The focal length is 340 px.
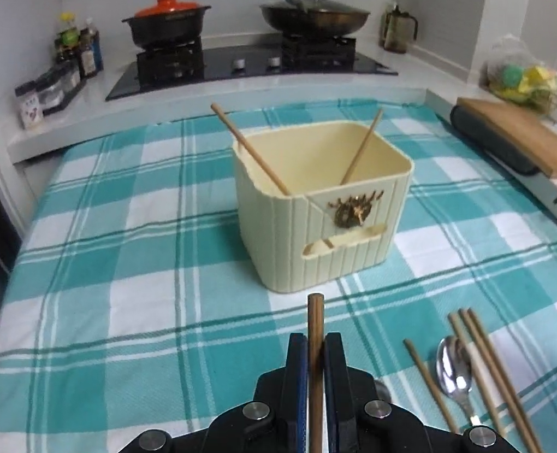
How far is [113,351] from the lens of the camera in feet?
0.94

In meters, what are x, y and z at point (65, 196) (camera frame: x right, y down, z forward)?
(-0.361, -0.057, 0.488)

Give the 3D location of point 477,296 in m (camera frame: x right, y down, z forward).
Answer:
(0.227, 0.077, 0.332)

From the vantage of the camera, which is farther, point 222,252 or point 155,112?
point 155,112

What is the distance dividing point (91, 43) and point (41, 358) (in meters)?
1.02

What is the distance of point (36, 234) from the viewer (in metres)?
0.42

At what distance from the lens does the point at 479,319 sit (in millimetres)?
305

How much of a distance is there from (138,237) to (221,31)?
964 mm

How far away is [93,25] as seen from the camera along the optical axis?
0.86 m

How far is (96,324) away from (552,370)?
0.49 m

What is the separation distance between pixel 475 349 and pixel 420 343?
0.206 feet

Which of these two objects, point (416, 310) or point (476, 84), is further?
point (476, 84)

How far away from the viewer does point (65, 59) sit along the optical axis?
798mm

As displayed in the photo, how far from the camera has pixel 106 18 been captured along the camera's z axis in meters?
0.89

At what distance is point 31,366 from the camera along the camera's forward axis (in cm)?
26.3

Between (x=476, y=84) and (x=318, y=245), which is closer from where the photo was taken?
(x=318, y=245)

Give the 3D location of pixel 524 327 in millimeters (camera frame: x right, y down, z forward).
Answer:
(277, 110, 294)

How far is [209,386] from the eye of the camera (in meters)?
0.27

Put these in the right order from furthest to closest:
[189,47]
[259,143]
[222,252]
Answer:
[189,47]
[222,252]
[259,143]

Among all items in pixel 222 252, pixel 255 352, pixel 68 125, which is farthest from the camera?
pixel 68 125

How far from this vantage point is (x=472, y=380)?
10.11 inches

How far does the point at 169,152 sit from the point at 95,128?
21.3 centimetres

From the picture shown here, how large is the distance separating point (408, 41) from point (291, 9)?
1.850ft
